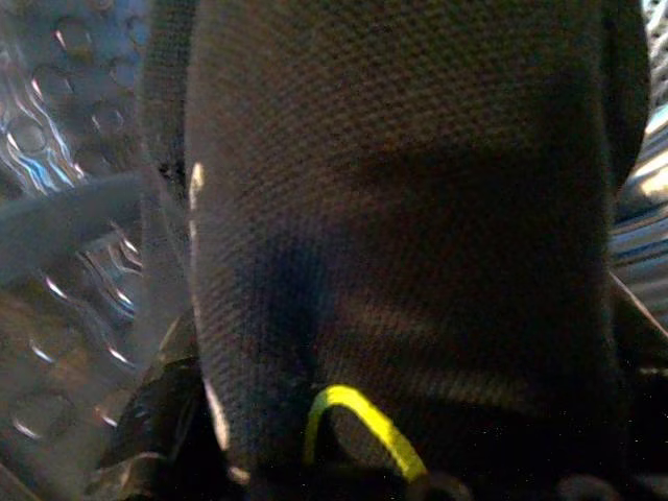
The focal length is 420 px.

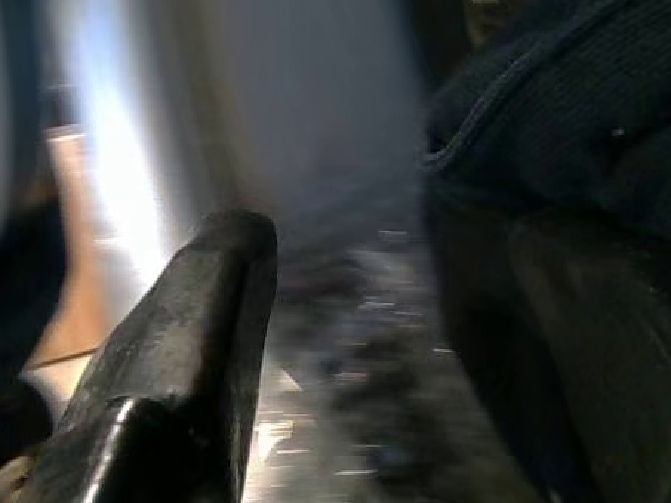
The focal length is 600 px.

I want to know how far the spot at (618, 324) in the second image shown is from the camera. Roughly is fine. 0.07 m.
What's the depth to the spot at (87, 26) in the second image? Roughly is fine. 0.17 m.
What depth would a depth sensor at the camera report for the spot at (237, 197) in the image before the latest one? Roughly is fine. 0.06 m.
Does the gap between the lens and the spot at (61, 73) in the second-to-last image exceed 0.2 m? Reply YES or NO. YES.
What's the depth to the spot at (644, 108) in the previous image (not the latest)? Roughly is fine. 0.07 m.
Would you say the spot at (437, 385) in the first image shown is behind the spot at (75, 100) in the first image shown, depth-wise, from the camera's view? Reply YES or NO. NO.
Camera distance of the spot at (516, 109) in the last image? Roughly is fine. 0.09 m.
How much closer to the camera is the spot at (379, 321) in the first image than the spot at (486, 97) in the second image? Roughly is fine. 0.04 m.
